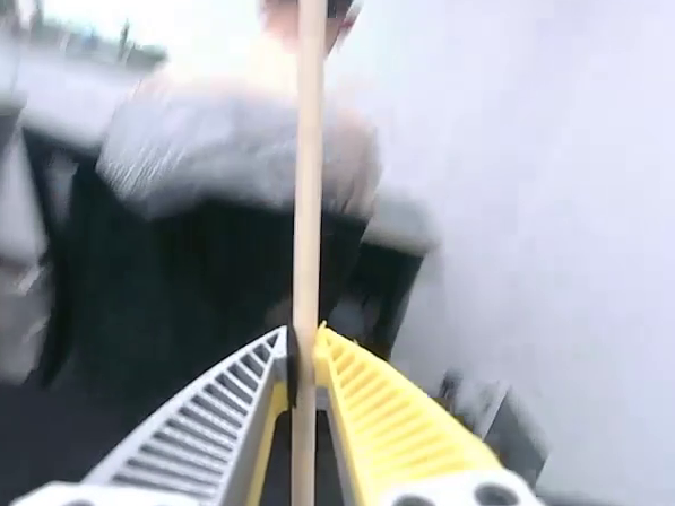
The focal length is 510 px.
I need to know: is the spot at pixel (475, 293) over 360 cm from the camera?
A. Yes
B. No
B.
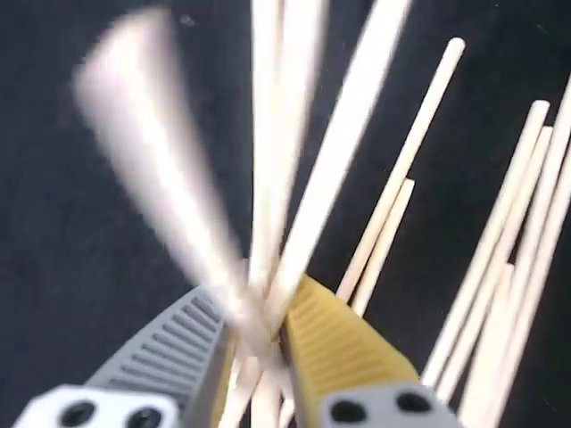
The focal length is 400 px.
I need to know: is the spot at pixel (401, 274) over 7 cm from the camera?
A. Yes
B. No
A.
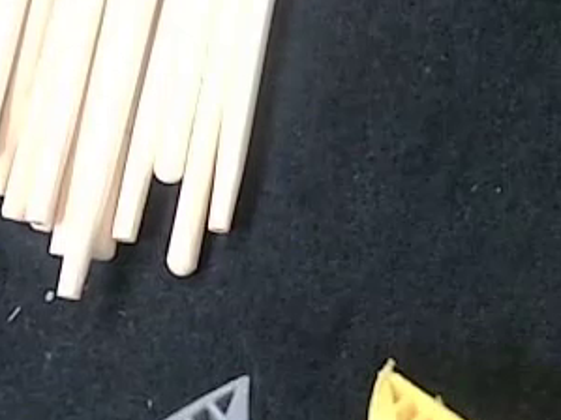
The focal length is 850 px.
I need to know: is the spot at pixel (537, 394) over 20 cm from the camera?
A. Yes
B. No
B.
